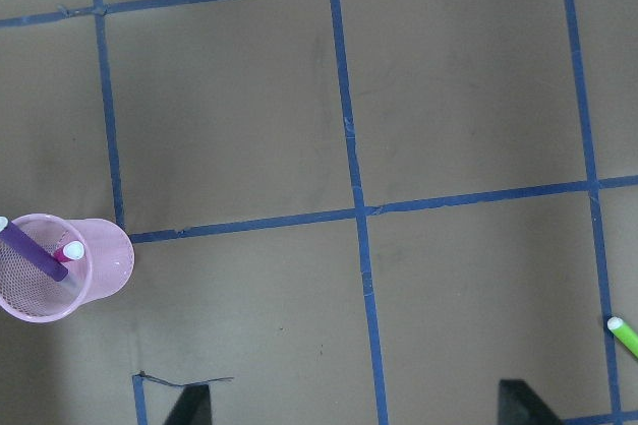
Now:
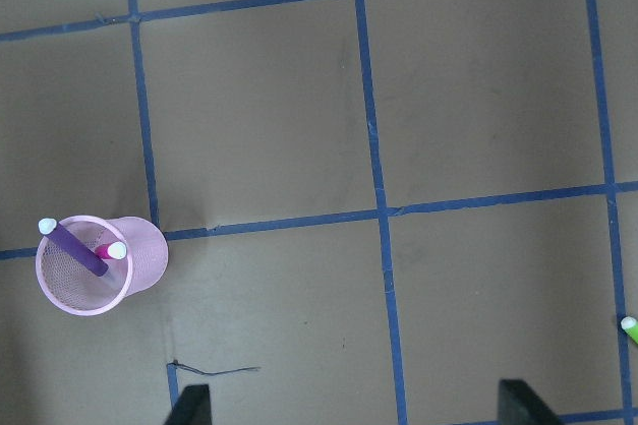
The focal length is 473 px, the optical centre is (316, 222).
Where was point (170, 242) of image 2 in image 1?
[136, 245]
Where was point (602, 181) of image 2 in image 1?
[585, 178]
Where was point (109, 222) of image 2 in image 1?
[69, 222]
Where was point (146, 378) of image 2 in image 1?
[110, 392]
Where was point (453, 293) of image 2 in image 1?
[434, 295]
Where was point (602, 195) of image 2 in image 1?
[585, 192]
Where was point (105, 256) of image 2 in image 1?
[63, 258]
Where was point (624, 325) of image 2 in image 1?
[610, 326]
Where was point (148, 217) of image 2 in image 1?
[112, 218]
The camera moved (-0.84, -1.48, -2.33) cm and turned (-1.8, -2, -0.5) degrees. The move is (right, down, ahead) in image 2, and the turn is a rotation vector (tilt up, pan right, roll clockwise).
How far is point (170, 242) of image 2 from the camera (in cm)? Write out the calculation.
In image 1: (136, 245)
Lens distortion: small
Corrected for the turn = (136, 245) rotated by (1.8, 2, 0.5) degrees = (155, 228)
Parallax in x = 155 − 170 = -15 px
Pixels from centre = 155 − 316 = -161 px
Depth = (focal length × move right − pixels from centre × move ahead) / parallax = (473 × (-0.84) − (-161) × (-2.33)) / (-15) = (-397.32 − 375.13) / (-15) = -772.45 / (-15) = 51.5 cm
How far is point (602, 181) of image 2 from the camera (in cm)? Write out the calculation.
In image 1: (585, 178)
Lens distortion: small
Corrected for the turn = (585, 178) rotated by (1.8, 2, 0.5) degrees = (609, 164)
Parallax in y = 164 − 181 = -17 px
Pixels from centre = 164 − 222 = -58 px
Depth = (focal length × move down − pixels from centre × move ahead) / parallax = (473 × (-1.48) − (-58) × (-2.33)) / (-17) = (-700.04 − 135.14) / (-17) = -835.18 / (-17) = 49.1 cm
